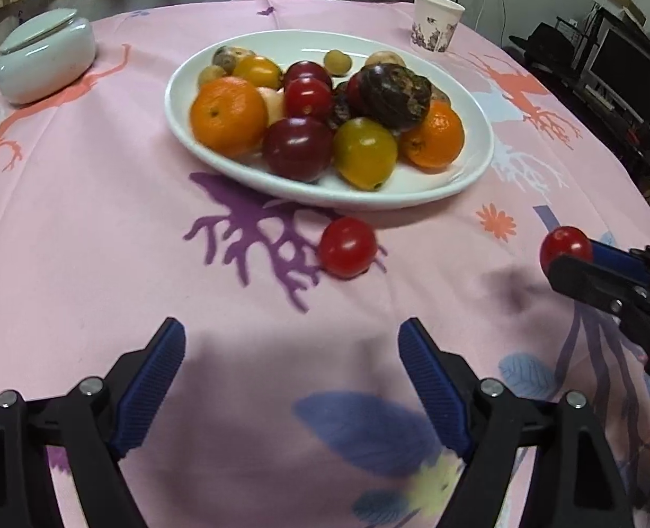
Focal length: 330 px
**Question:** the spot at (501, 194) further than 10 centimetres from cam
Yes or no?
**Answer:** Yes

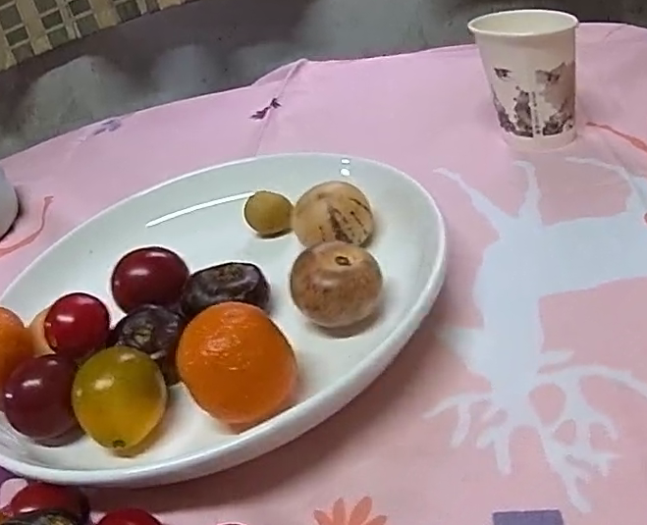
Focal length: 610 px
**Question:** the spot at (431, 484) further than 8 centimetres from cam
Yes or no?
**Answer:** Yes

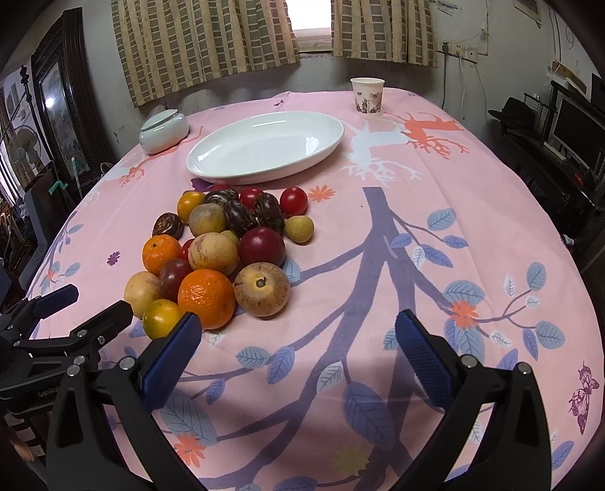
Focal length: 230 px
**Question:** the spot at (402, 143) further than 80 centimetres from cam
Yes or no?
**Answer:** No

